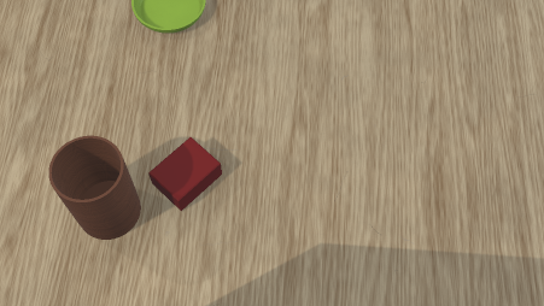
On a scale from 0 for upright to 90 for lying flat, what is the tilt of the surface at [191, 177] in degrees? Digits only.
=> 89
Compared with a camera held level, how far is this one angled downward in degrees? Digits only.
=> 62
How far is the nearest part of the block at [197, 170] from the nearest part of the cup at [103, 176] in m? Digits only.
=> 0.013
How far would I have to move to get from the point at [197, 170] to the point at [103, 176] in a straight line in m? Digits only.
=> 0.070
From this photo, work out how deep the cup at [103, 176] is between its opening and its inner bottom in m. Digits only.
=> 0.065
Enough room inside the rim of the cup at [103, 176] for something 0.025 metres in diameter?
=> yes
